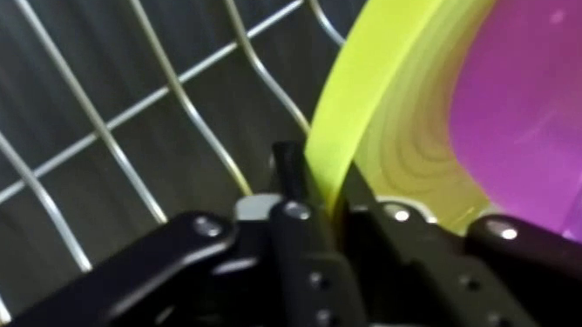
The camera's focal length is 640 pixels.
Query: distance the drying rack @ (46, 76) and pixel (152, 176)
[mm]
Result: 61
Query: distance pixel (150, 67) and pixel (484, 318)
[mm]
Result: 152
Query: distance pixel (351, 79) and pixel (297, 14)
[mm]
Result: 108
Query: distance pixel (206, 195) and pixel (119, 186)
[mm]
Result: 40
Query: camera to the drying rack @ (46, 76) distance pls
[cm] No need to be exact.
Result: 20
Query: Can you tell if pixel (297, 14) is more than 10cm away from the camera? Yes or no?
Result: Yes.
